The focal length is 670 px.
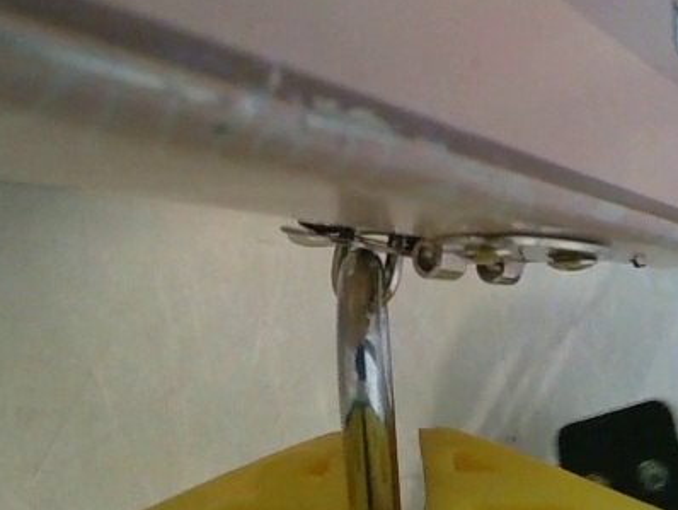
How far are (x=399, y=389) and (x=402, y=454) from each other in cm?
1.7

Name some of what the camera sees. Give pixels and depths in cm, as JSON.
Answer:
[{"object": "padlock", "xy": [365, 372], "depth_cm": 6.6}]

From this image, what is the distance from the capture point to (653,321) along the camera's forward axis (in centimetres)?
29.1

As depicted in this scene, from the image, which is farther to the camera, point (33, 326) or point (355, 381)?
point (33, 326)

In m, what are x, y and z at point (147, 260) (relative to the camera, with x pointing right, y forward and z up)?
(-0.033, 0.118, -0.001)

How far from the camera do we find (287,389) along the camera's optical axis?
143 millimetres

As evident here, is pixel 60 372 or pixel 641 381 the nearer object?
pixel 60 372

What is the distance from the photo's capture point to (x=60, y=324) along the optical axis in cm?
10.9

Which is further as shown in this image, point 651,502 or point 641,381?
point 641,381

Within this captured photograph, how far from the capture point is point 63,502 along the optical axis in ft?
0.366

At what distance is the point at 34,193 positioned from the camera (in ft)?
0.343

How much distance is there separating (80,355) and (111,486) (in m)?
0.024

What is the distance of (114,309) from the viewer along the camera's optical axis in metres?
0.115

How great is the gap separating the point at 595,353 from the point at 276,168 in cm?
23.7

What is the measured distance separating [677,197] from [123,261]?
0.289ft

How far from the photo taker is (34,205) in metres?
0.105

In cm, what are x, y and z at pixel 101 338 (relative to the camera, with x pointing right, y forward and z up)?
(-3.9, 11.4, -1.4)

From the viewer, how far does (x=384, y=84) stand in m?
0.037
